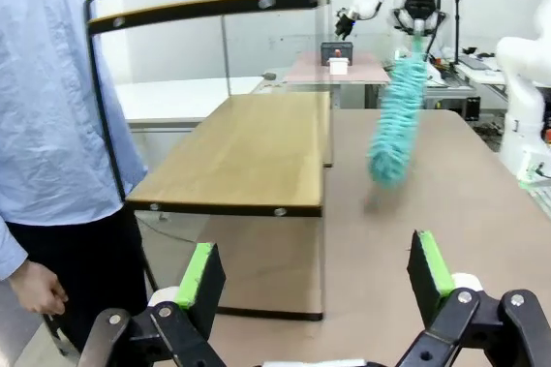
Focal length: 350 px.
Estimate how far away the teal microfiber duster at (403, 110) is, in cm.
62.4
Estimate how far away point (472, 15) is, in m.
3.18
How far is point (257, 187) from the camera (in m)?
0.35
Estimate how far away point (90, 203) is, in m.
0.57
